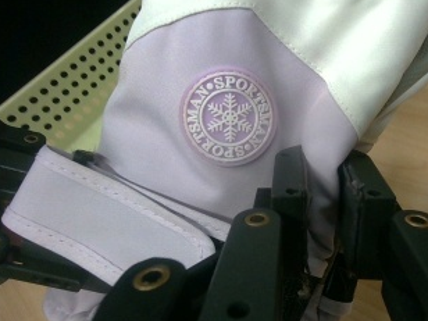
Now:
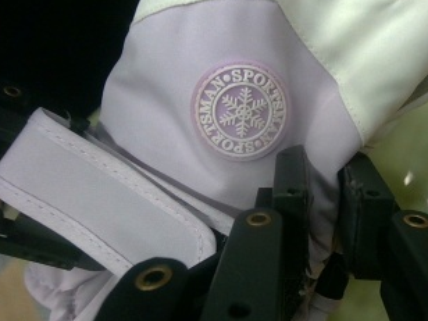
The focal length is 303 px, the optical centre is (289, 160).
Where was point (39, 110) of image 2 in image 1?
moved
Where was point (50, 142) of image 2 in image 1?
moved
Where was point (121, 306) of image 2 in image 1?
on the gripper
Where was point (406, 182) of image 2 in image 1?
hidden
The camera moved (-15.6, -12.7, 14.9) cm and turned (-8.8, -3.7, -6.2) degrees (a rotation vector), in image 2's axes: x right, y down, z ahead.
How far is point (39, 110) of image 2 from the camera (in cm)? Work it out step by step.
Same point in image 1: it moved, so can't triangulate
Estimated depth ≈ 11.2 cm
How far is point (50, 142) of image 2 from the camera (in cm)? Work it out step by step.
Same point in image 1: it moved, so can't triangulate
Estimated depth ≈ 10.9 cm
